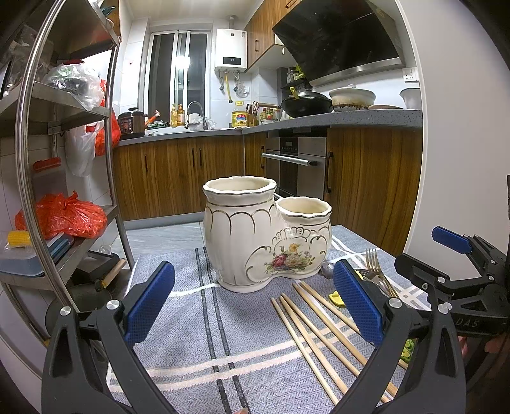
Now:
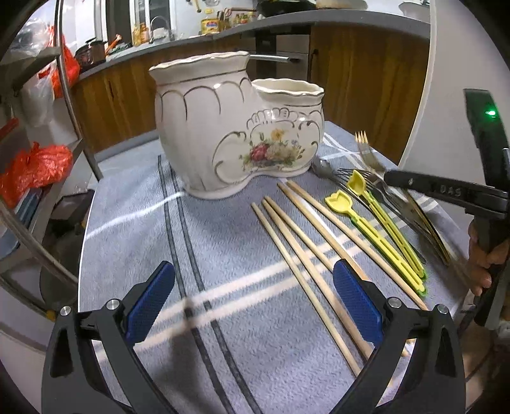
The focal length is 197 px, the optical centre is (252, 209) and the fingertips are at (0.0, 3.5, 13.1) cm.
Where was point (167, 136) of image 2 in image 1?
[212, 242]
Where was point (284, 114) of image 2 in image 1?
[299, 231]
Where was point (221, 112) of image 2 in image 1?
[254, 232]
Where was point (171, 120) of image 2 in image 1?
[218, 231]
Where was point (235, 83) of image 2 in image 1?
[266, 210]
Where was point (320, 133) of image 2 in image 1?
[327, 243]
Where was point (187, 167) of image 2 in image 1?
[226, 267]
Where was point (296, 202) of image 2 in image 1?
[305, 298]
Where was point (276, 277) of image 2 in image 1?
[285, 350]
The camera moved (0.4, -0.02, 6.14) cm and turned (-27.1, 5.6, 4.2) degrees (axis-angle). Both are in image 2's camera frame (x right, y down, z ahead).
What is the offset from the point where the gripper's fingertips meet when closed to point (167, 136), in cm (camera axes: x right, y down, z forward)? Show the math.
Match in image 1: (212, 242)
Lens distortion: too large to triangulate
Estimated depth: about 14.0 cm
Right of the camera: about -6.9 cm
Down from the camera: about -5.8 cm
From the fingertips = (right, down, depth) - fingertips = (-6.9, -5.8, 14.0) - (0.0, 3.5, 13.1) = (-6.9, -9.3, 0.9) cm
Between the fingers? no
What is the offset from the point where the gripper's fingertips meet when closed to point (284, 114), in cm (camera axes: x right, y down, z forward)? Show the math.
Match in image 1: (299, 231)
Lens distortion: too large to triangulate
Estimated depth: about 15.9 cm
Right of the camera: about 2.8 cm
Down from the camera: about -8.5 cm
From the fingertips = (right, down, depth) - fingertips = (2.8, -8.5, 15.9) - (0.0, 3.5, 13.1) = (2.8, -12.0, 2.8) cm
Between the fingers? no
